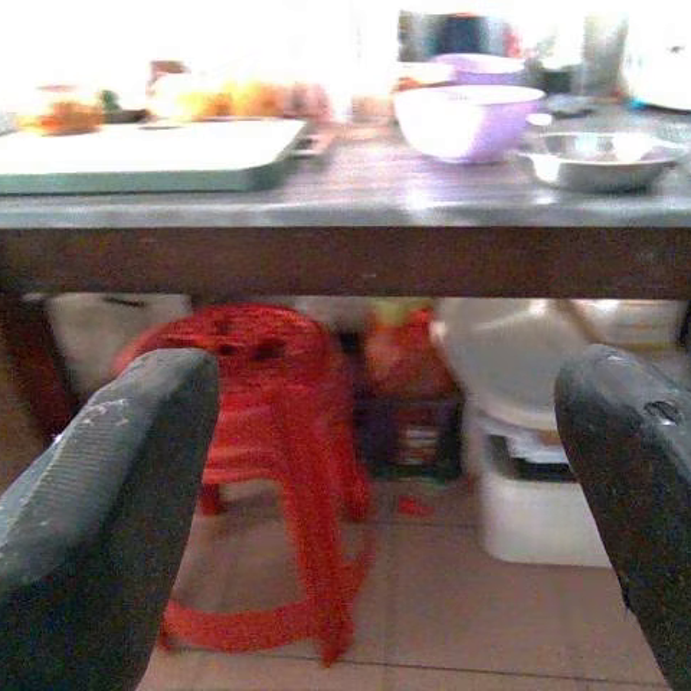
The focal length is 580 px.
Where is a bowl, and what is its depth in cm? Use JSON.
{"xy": [454, 123], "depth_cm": 53.0}
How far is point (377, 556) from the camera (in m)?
1.024
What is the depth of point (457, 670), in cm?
84.8
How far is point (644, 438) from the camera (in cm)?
7.2
